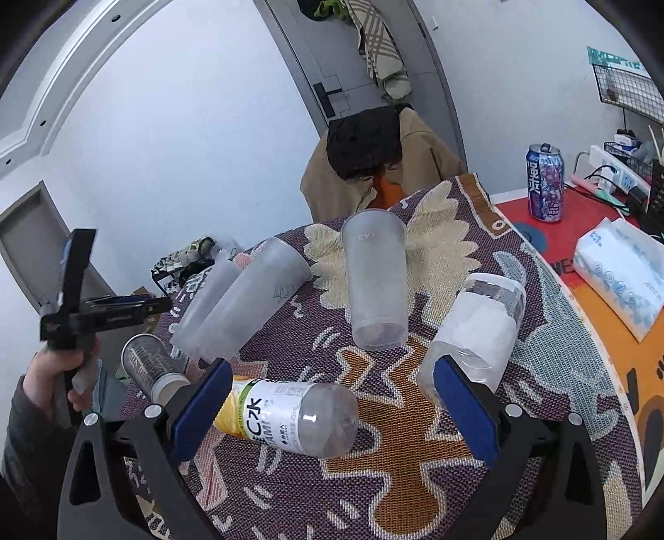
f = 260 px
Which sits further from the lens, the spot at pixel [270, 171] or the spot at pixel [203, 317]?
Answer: The spot at pixel [270, 171] is farther.
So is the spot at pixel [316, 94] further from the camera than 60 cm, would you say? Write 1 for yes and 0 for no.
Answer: 1
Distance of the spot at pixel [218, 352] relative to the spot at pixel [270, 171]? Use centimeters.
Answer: 148.1 cm
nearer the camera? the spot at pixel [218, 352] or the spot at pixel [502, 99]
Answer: That's the spot at pixel [218, 352].
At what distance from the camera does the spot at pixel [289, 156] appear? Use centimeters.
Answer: Looks like 144.7 cm.
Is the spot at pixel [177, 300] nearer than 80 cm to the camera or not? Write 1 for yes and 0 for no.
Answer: 1
